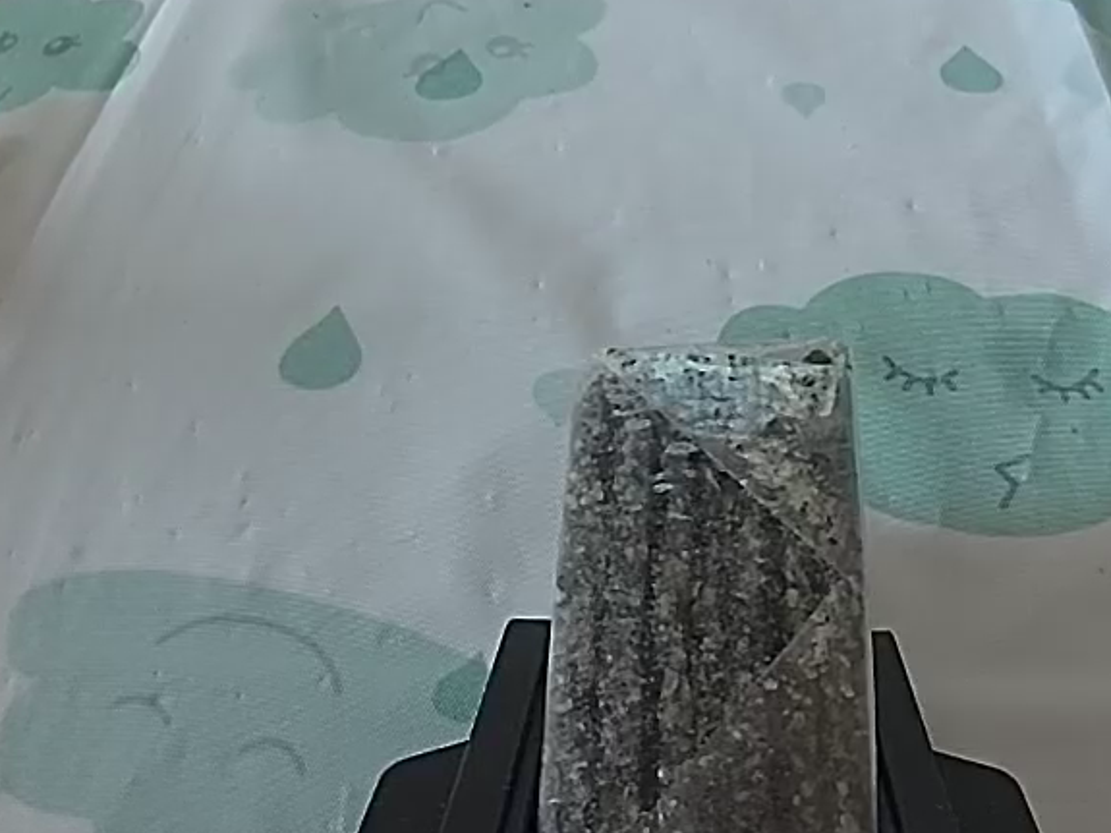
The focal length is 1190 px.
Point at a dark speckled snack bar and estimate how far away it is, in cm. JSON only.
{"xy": [712, 768], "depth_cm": 8.7}
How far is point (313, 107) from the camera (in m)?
0.193
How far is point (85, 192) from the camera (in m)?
0.179
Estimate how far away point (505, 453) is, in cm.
15.0
